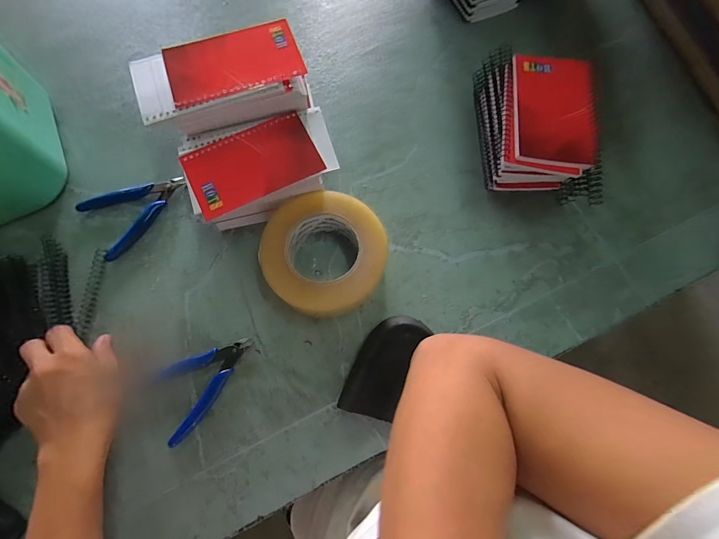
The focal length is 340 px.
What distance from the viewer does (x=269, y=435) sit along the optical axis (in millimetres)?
349

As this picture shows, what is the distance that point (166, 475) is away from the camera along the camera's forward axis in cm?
34.0

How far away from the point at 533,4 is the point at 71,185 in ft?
2.32

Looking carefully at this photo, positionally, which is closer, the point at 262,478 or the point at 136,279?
the point at 262,478

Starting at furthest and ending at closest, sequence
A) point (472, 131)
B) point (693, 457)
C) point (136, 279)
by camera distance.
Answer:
point (472, 131) → point (136, 279) → point (693, 457)

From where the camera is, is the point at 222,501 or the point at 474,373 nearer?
the point at 474,373

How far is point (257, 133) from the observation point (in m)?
0.35

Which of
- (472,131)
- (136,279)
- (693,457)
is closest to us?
(693,457)

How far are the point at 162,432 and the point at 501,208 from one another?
1.487ft

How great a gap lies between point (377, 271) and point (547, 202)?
24.1 cm

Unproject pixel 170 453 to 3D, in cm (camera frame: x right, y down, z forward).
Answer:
(-19.2, 18.7, 34.4)

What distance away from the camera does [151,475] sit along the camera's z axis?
34.0 centimetres

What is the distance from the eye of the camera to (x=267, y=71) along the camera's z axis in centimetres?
33.6

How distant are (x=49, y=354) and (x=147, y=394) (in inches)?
3.71

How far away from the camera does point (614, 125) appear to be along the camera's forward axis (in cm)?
44.6

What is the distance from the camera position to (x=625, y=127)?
0.45 metres

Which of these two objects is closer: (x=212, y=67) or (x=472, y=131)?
(x=212, y=67)

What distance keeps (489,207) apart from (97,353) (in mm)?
458

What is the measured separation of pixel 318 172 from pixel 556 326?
31.2 centimetres

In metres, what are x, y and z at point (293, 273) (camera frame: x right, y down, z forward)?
(-0.068, 0.004, 0.346)

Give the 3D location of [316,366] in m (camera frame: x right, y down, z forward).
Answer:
(-0.046, 0.106, 0.368)

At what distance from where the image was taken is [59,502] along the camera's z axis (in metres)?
0.26

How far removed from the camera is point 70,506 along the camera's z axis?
0.27 meters
